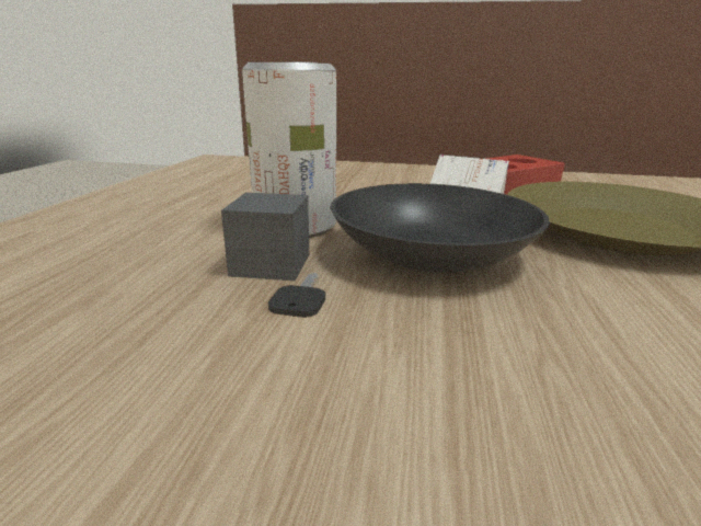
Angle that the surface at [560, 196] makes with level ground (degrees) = 24 deg
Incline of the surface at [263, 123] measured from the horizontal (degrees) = 90 deg
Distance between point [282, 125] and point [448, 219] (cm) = 14.7 cm
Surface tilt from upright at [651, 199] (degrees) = 65 deg
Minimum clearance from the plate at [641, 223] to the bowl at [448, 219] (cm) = 1.6 cm
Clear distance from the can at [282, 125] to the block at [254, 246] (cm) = 2.4 cm
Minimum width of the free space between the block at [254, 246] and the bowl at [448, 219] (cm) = 1.4 cm
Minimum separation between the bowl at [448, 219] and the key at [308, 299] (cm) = 3.1 cm
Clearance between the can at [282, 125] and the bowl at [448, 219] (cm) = 1.0 cm
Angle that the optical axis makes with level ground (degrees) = 23 deg
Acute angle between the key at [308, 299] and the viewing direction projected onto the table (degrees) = 12 deg
